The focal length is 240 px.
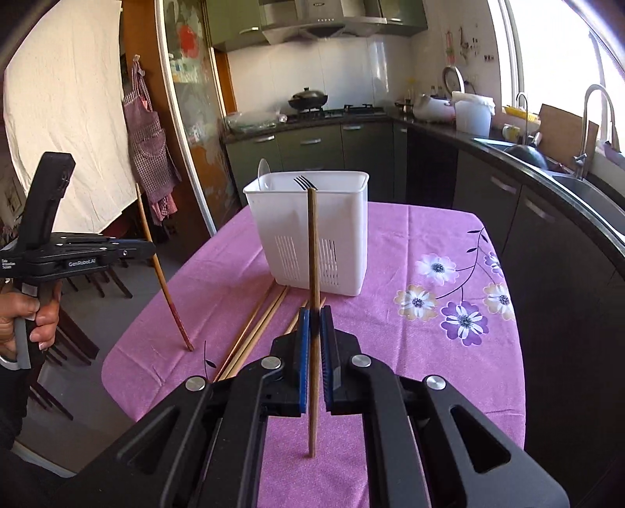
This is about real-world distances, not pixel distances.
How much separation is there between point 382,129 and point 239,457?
6.226ft

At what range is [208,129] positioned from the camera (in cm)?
139.4

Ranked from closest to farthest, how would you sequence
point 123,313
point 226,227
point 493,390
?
point 493,390 → point 226,227 → point 123,313

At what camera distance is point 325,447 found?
178 millimetres

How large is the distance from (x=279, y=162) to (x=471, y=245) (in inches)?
63.30

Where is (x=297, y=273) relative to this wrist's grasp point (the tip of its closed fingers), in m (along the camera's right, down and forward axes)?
(-0.020, -0.015, 0.204)

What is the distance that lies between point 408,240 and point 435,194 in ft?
3.065

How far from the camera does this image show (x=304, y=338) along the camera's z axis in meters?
0.096

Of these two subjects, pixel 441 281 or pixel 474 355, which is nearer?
pixel 474 355

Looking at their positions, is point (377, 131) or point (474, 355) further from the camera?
point (377, 131)

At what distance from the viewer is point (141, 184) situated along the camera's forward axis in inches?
43.87

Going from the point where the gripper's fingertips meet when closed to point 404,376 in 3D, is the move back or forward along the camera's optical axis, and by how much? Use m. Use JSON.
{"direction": "forward", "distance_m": 0.096}

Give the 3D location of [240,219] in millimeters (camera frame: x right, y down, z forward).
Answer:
(-172, -96, 574)

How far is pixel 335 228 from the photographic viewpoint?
262mm

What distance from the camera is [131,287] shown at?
5.261ft

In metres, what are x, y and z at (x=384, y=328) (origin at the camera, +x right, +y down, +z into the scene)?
(0.091, 0.087, 0.281)

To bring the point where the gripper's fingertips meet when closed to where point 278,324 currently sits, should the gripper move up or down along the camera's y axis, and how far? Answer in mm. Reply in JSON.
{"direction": "down", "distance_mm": 52}

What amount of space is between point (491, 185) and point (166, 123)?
5.046 ft

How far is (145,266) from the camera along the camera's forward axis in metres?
1.820

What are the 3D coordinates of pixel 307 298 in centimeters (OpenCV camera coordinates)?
(-0.4, 5.7, 33.9)

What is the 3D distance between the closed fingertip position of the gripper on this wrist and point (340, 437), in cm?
15.0

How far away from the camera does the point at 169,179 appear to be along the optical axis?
1173 millimetres

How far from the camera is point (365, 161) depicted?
67.72 inches

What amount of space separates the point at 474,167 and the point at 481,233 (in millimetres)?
536

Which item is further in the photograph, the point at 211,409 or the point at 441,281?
the point at 441,281

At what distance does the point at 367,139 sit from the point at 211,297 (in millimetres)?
1669

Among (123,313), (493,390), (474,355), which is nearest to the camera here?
(493,390)
